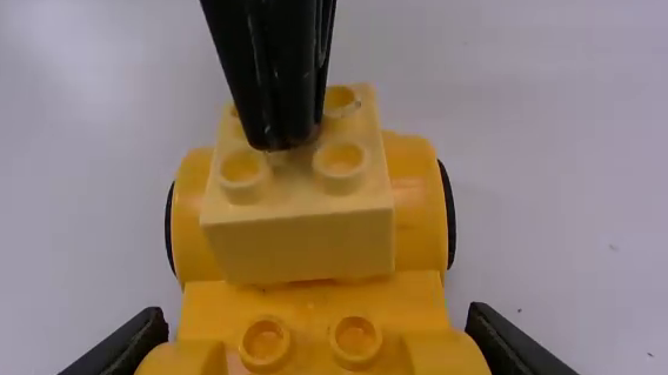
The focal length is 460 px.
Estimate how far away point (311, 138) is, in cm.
8.7
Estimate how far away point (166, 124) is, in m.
0.160
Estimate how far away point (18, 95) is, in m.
0.178
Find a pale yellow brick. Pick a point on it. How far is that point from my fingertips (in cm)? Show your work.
Where the fingertips would meet: at (317, 332), depth ≈ 9.5 cm
Pale yellow brick: at (301, 240), depth ≈ 8.2 cm
Forward = object depth − fingertip depth = 8.2 − 9.5 = -1.3 cm
Right of the fingertips ≈ -0.3 cm
Down from the fingertips ≈ -2.1 cm
Total distance = √(forward² + right² + down²) = √((-1.3)² + (-0.3)² + (-2.1)²) = 2.5 cm
